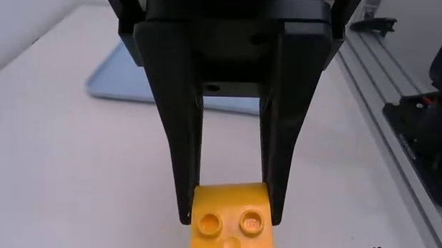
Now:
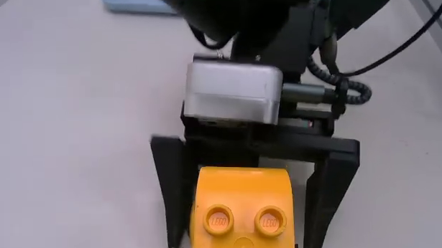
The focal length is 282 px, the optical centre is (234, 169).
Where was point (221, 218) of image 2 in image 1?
moved
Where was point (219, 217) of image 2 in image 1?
moved
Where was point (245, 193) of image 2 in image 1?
moved
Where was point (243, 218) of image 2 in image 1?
moved
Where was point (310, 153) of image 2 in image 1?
moved
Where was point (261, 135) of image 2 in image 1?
out of view
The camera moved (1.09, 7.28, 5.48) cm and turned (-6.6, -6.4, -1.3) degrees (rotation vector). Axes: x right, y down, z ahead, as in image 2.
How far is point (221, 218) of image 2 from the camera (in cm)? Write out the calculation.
Match in image 1: it moved, so can't triangulate
Depth ≈ 8.8 cm
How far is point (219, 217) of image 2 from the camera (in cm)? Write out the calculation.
Match in image 1: it moved, so can't triangulate
Depth ≈ 8.9 cm
